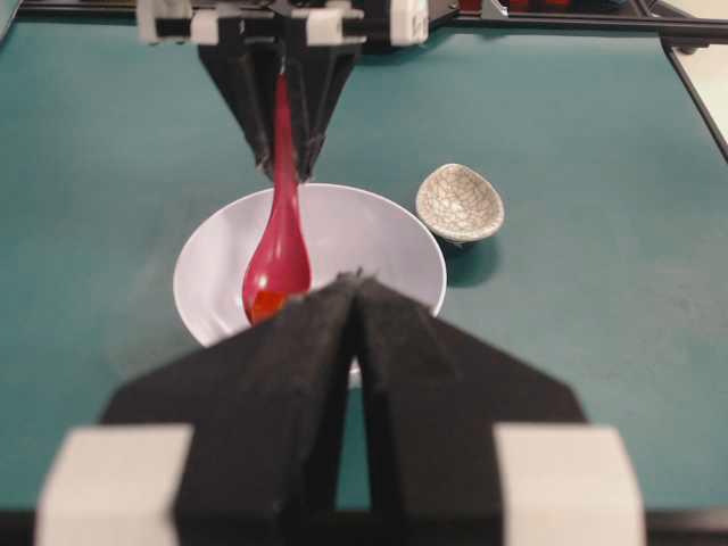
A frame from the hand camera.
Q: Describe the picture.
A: Two robot grippers are over a teal work surface, the far one holding a red spoon over a white bowl, with a small crackle-patterned dish nearby.
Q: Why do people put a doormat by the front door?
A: To wipe dirt off shoes
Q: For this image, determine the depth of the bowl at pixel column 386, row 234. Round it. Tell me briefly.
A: 45 cm.
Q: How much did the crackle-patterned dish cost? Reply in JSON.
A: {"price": null, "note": "The photo can't show what it cost."}
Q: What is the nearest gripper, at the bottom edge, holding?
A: The gripper at the bottom edge doesn't appear to be holding anything.
